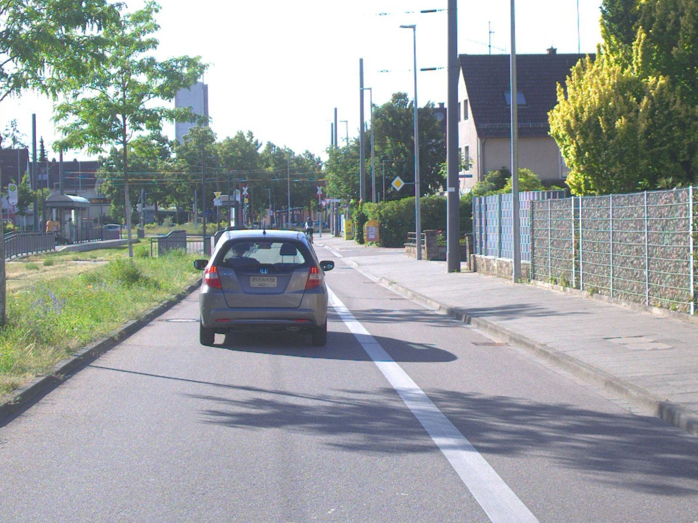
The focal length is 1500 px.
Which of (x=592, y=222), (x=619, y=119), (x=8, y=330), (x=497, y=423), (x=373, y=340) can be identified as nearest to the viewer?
(x=497, y=423)

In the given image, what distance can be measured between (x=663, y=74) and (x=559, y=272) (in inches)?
186

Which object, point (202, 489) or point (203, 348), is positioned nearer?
point (202, 489)

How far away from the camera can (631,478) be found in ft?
31.9

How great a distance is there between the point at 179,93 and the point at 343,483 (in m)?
23.5

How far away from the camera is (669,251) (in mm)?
22994

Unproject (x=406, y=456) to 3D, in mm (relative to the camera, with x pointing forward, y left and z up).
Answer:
(10494, -402, -1354)

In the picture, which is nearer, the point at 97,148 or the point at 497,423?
the point at 497,423

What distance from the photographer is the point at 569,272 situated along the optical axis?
1227 inches

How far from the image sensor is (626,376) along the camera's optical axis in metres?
15.0

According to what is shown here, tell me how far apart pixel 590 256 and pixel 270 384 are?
14.9 m

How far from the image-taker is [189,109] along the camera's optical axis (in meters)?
34.4

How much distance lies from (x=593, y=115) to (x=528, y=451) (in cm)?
2153

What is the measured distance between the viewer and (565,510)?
853cm

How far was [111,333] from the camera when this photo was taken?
19.3m

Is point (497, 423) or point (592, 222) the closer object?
point (497, 423)

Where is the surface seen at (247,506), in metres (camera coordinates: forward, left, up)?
(8.65, 0.58, -1.40)

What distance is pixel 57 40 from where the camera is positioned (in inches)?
646

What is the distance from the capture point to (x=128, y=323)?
21.7m

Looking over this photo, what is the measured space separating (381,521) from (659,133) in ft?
77.4

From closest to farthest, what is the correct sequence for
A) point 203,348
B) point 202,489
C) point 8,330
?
point 202,489, point 8,330, point 203,348

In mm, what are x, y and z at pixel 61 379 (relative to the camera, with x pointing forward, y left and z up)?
(14431, 2772, -1133)

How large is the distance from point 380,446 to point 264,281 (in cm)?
778
